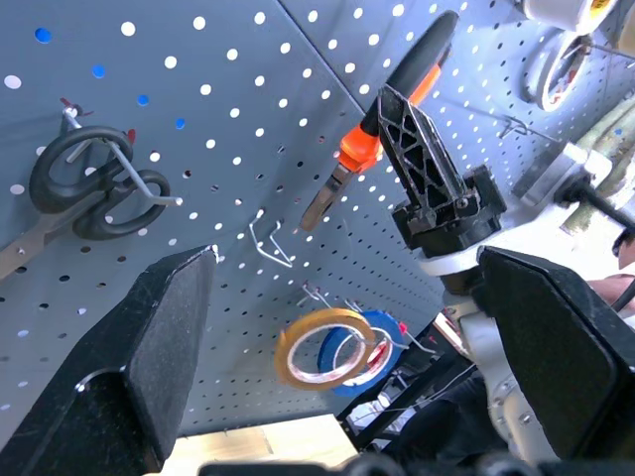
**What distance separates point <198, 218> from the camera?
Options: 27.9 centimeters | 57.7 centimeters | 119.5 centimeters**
27.9 centimeters

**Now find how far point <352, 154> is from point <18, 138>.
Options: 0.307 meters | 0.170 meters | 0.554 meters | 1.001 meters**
0.170 meters

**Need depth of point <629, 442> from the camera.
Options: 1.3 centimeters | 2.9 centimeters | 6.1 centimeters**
6.1 centimeters

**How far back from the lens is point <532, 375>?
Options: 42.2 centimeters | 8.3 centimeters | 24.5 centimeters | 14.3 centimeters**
8.3 centimeters

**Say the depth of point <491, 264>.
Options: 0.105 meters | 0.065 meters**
0.105 meters

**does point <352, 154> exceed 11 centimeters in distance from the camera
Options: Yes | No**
Yes

